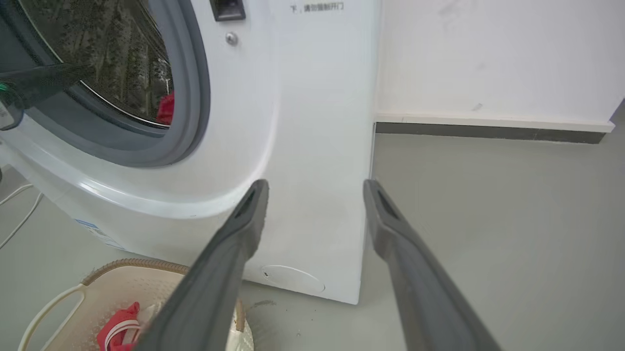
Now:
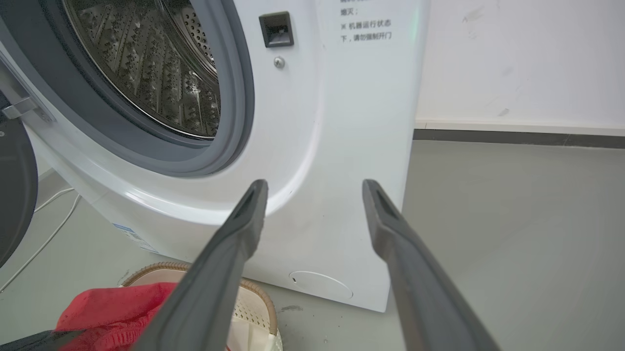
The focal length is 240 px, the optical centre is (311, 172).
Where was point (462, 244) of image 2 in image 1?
[435, 235]
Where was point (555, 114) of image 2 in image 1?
[526, 109]
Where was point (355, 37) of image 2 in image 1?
[306, 7]
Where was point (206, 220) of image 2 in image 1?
[170, 214]
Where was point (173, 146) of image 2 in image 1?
[132, 135]
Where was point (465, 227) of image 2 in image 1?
[438, 219]
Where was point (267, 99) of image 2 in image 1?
[223, 81]
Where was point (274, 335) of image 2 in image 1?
[241, 331]
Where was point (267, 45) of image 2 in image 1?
[217, 18]
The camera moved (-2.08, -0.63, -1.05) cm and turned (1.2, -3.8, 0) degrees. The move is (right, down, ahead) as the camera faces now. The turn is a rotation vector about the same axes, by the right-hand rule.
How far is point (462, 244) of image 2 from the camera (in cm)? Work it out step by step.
Match in image 1: (435, 235)
Lens distortion: small
Corrected for the turn = (435, 235) rotated by (-1.2, 3.8, 0) degrees = (457, 243)
Disparity in x = 457 - 462 = -5 px, too small to triangulate
Depth: about 52.6 cm
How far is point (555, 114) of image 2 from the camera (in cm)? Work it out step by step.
Match in image 1: (526, 109)
Lens distortion: too large to triangulate
Depth: about 64.2 cm
